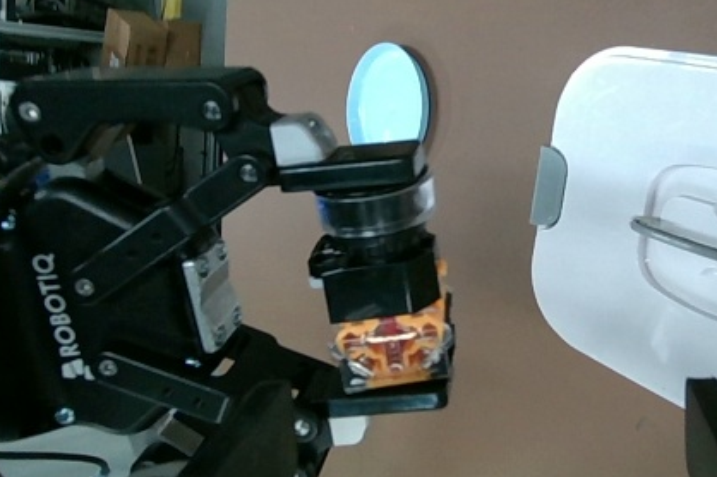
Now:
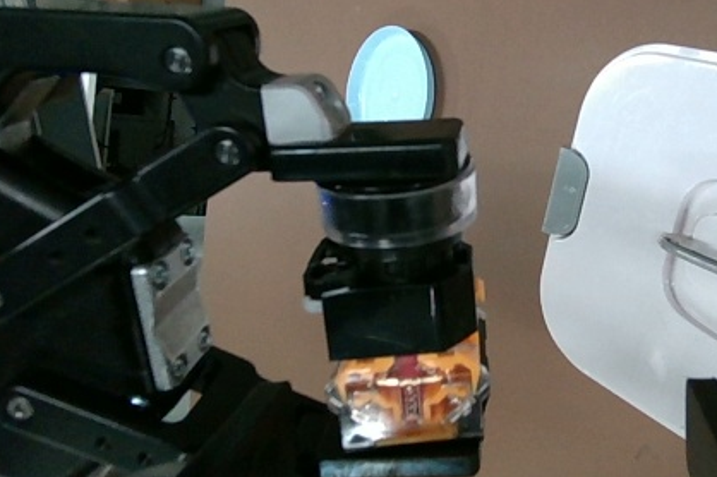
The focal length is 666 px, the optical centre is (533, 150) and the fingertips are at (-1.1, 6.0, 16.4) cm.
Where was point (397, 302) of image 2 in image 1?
[378, 278]
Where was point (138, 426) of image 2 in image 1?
[193, 378]
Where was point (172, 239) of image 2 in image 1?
[210, 240]
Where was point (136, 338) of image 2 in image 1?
[188, 314]
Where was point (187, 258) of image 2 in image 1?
[221, 254]
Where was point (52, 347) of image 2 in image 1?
[129, 322]
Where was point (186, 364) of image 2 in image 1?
[224, 333]
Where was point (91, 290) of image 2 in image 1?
[155, 279]
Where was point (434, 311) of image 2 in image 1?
[406, 283]
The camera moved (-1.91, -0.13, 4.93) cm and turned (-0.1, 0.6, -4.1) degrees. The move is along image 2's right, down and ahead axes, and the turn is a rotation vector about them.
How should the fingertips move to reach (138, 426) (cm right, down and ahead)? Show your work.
Same point in image 1: (193, 378)
Lens distortion: small
With the camera's turn undone = (193, 378) rotated by (0.1, -0.6, 4.1) degrees = (169, 353)
Shift in y = 353 − 426 = -73 px
Pixels from centre = 353 − 150 = 203 px
Depth = (focal length × move down − pixels from centre × move ahead) / shift = (666 × (-0.13) − 203 × 4.93) / (-73) = (-86.58 − 1000.79) / (-73) = -1087.37 / (-73) = 14.9 cm
Right of the camera ≈ -9.0 cm
Down from the camera ≈ 6.3 cm
Offset = (right, down, depth) − fingertips = (-9.0, 6.3, 14.9) − (-1.1, 6.0, 16.4) = (-7.9, 0.3, -1.5) cm
Between the fingers? no
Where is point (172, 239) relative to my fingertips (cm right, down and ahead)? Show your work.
Same point in image 1: (210, 240)
Lens distortion: small
With the camera's turn undone = (210, 240) rotated by (0.1, -0.6, 4.1) degrees = (196, 216)
Shift in x = 196 − 172 = 24 px
Pixels from centre = 196 − 533 = -337 px
Depth = (focal length × move right − pixels from centre × move ahead) / shift = (666 × (-1.91) − (-337) × 4.93) / 24 = (-1272.06 − (-1661.41)) / 24 = 389.35 / 24 = 16.2 cm
Right of the camera = (x − centre x) × depth / focal length = (172 − 533) × 16.2 / 666 = -8.8 cm
Down from the camera = (y − centre y) × depth / focal length = (239 − 150) × 16.2 / 666 = 2.2 cm
Offset = (right, down, depth) − fingertips = (-8.8, 2.2, 16.2) − (-1.1, 6.0, 16.4) = (-7.7, -3.8, -0.2) cm
Between the fingers? no
